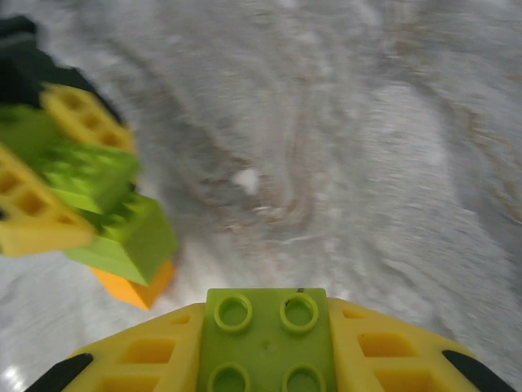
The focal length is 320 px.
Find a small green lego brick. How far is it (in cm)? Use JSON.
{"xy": [90, 175], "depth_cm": 13.9}
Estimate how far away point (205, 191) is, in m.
0.245
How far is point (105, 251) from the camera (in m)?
0.160
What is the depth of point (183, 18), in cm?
32.0
